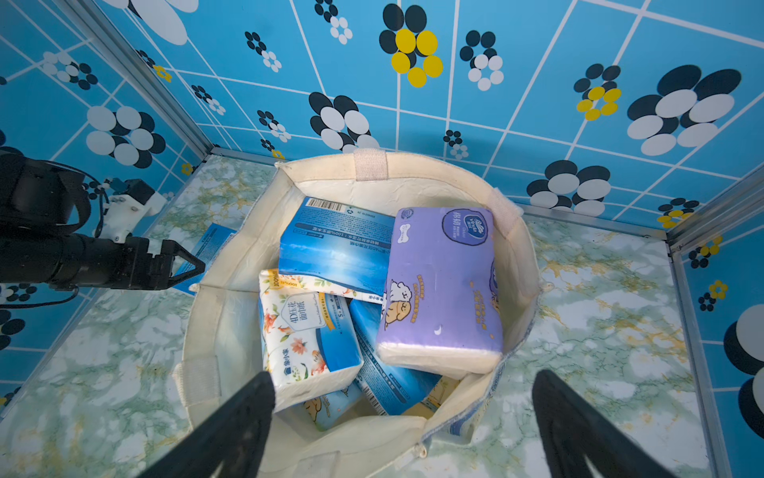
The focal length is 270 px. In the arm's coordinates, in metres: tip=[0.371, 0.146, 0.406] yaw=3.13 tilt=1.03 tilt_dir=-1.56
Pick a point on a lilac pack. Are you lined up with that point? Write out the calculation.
Lilac pack: at (439, 334)
Where the gripper would land if it went straight down: (407, 407)
Gap right in the image: about 0.027 m
Gap up in the image: about 0.041 m
Image right, in the arm's axes = (cos(yaw), sin(yaw)) = (cos(3.13), sin(3.13)) = (-1.000, 0.012)
Image up, in the arm's axes = (-sin(yaw), cos(yaw)) = (-0.012, -1.000)
Move = gap right * image right + gap up * image up = 0.027 * (-1.000, 0.012) + 0.041 * (-0.012, -1.000) = (-0.027, -0.041) m
Target = tip + move = (0.371, 0.146) + (-0.027, -0.041) = (0.344, 0.105) m
Length of the move = sqrt((-0.027)^2 + (-0.041)^2) = 0.049 m
Lined up (within 0.02 m)? 0.049 >= 0.02, so no
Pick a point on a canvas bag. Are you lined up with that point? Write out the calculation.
Canvas bag: at (380, 181)
Where the gripper would land if it went straight down: (407, 407)
Gap right in the image: about -0.027 m
Gap up in the image: about 0.210 m
Image right, in the arm's axes = (cos(yaw), sin(yaw)) = (cos(3.13), sin(3.13)) = (-1.000, 0.012)
Image up, in the arm's axes = (-sin(yaw), cos(yaw)) = (-0.012, -1.000)
Move = gap right * image right + gap up * image up = -0.027 * (-1.000, 0.012) + 0.210 * (-0.012, -1.000) = (0.024, -0.210) m
Target = tip + move = (0.371, 0.146) + (0.024, -0.210) = (0.395, -0.064) m
Length of the move = sqrt(0.024^2 + (-0.210)^2) = 0.211 m
Lined up (within 0.02 m)? 0.211 >= 0.02, so no
